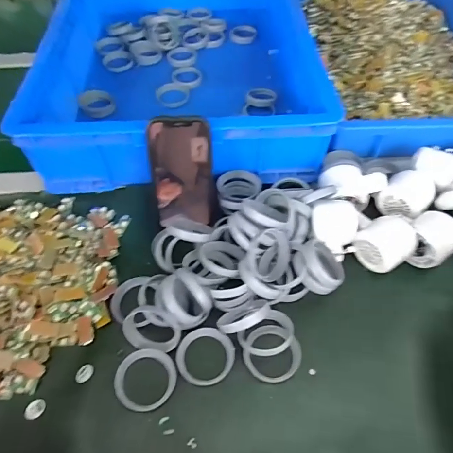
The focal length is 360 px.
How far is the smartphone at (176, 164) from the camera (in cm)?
45.4
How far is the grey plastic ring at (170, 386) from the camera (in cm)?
37.2
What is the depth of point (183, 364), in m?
0.385
